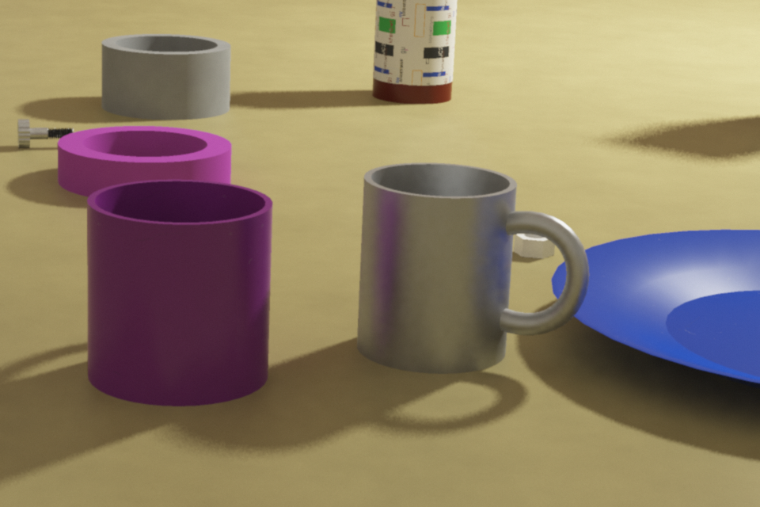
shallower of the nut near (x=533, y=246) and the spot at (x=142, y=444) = the spot at (x=142, y=444)
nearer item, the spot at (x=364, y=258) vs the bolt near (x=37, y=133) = the spot at (x=364, y=258)
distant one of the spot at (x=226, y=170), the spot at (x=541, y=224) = the spot at (x=226, y=170)
